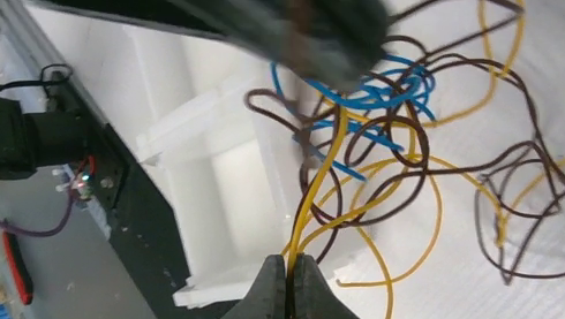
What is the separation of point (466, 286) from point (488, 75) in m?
0.121

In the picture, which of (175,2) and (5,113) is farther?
(5,113)

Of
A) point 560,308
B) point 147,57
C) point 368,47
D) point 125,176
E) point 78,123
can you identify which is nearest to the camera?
point 368,47

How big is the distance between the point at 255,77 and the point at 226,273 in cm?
17.9

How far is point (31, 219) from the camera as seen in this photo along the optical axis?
778 mm

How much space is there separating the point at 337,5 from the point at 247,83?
204 millimetres

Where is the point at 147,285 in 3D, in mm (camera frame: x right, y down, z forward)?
(-153, 141, 549)

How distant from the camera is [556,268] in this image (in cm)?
25.0

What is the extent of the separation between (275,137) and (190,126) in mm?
72

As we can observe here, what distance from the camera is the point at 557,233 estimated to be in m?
0.248

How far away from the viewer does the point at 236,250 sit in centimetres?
42.3

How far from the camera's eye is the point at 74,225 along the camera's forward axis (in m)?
0.673

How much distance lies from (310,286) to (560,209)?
0.629ft

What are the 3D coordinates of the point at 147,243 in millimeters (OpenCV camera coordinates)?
(-149, 92, 539)

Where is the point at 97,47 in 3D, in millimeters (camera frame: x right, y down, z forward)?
(-208, -124, 570)

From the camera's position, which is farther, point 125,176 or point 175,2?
point 125,176

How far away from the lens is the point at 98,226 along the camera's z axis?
620 mm

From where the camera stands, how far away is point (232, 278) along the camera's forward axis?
0.346 metres

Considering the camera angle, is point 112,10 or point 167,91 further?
point 167,91

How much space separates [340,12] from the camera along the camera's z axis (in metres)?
0.085

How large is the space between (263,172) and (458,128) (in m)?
0.161

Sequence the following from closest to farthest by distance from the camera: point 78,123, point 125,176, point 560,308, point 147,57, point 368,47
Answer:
point 368,47 → point 560,308 → point 147,57 → point 125,176 → point 78,123

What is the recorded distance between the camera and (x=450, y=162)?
0.288m
